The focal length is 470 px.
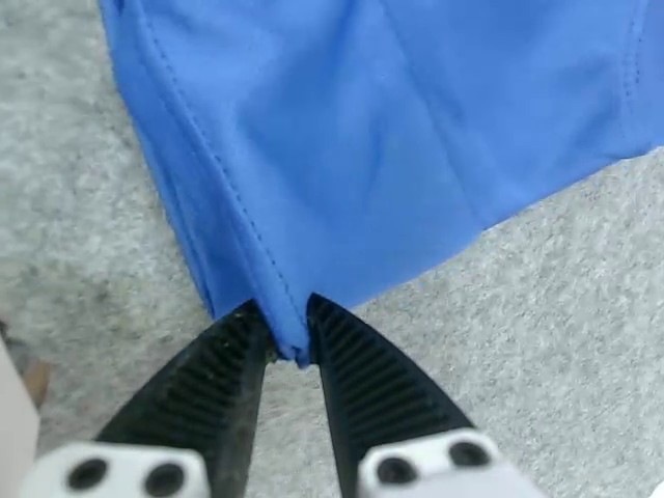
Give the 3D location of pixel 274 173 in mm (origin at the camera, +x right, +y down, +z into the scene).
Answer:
(-15, -20, 137)

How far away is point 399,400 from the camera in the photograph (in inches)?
3.65

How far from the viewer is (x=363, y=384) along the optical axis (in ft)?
0.324

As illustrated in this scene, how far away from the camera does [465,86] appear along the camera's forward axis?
0.157 meters

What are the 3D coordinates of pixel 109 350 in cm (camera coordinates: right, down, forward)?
(-6.8, 3.3, 14.8)

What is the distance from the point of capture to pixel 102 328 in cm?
14.4

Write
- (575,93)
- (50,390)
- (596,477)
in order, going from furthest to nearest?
(596,477) > (575,93) > (50,390)

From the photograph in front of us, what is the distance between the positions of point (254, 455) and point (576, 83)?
0.190 meters

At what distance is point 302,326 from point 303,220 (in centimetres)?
3.6

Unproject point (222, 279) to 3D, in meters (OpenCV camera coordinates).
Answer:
(-0.031, 0.011, 0.139)

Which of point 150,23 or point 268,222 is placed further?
point 268,222

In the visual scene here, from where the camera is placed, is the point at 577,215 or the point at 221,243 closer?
the point at 221,243

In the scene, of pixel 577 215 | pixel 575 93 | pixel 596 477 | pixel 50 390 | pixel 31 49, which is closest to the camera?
pixel 31 49

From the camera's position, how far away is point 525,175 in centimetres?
17.9

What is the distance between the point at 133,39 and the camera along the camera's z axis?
0.369ft

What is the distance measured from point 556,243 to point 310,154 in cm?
13.3

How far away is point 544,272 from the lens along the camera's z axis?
219 millimetres

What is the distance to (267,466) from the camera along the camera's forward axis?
0.650ft

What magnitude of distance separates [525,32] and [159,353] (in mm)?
162

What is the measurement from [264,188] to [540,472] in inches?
11.00

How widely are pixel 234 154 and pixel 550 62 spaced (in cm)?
11.8

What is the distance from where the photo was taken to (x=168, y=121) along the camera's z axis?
0.392ft

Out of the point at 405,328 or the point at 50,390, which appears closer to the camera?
the point at 50,390
